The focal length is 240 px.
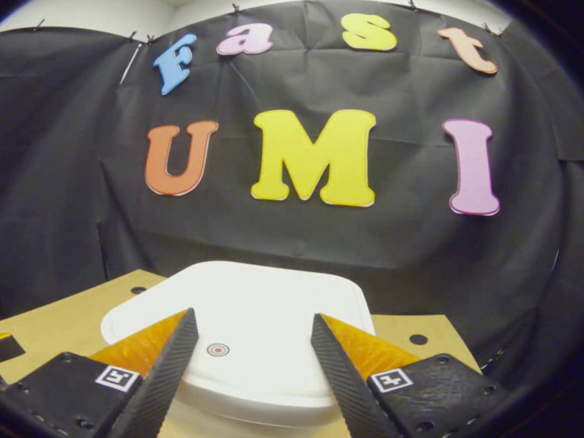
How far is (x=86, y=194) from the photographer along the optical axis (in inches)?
29.50

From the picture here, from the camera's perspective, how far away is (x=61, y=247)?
64.2 cm

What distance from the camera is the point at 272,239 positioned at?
0.673 meters

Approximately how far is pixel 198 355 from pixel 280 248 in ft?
1.819

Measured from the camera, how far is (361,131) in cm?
58.7

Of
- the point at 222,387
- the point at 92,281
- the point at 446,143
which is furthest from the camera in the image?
the point at 92,281

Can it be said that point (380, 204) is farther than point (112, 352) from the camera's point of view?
Yes

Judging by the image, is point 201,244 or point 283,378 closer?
point 283,378

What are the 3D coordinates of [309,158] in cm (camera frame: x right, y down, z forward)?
(5.0, -18.8, 62.9)

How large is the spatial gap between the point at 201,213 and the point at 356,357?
71.6 cm

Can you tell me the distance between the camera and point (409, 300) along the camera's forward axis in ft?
1.967

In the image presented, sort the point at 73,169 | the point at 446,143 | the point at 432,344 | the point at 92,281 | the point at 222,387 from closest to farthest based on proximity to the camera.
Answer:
the point at 222,387 → the point at 432,344 → the point at 446,143 → the point at 73,169 → the point at 92,281

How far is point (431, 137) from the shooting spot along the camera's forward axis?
533 millimetres

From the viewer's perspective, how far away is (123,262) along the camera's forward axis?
2.782 ft

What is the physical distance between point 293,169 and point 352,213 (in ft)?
0.677

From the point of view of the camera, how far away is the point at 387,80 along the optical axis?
0.556 m

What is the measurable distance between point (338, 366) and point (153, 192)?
883mm

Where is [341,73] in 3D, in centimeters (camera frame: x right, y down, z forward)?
(16.9, -49.7, 58.8)

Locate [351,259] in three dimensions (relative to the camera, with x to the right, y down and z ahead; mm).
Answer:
(162, 121, 618)

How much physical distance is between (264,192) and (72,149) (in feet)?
2.937

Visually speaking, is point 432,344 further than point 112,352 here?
Yes

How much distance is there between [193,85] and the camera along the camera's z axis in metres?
0.710

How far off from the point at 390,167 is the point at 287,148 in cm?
29.0
